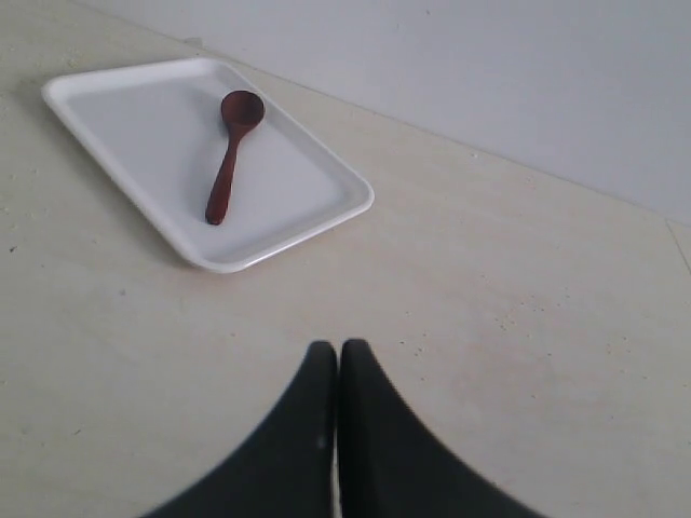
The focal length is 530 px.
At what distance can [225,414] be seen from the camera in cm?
30.8

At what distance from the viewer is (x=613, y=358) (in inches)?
17.38

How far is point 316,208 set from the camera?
0.463m

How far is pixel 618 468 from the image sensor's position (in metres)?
0.363

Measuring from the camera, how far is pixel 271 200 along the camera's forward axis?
0.454 m

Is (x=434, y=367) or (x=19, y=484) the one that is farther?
(x=434, y=367)

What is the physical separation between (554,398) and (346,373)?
0.341 meters

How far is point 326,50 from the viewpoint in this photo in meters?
0.584

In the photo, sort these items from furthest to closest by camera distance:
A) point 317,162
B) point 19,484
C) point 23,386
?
point 317,162
point 23,386
point 19,484

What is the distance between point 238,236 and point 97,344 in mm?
131

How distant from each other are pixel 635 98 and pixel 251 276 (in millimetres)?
445

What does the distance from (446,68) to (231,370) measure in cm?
40.2

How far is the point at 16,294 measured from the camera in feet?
1.063

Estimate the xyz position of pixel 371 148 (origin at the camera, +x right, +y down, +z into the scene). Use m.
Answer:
(0.030, -0.094, 0.565)

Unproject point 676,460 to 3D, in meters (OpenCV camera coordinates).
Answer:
(0.238, 0.160, 0.383)

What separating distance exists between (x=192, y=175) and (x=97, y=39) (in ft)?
0.744

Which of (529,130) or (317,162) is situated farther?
(529,130)

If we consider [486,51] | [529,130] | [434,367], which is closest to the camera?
[434,367]

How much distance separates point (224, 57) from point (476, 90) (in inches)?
11.20

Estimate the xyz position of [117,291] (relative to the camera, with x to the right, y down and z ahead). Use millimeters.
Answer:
(-146, 36, 346)

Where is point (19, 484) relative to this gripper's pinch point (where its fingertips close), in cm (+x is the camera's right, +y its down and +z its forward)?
(-15.3, 8.5, 13.4)

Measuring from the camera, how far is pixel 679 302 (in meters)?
0.529

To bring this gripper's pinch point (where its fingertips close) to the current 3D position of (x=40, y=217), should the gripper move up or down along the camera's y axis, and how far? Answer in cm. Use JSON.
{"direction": "up", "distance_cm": 4.5}

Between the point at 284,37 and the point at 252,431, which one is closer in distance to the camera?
the point at 252,431

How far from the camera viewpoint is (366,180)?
497 millimetres

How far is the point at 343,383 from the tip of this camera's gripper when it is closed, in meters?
0.022

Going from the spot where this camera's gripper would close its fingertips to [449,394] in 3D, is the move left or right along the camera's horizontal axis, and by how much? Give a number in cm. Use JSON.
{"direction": "right", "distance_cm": 7.3}
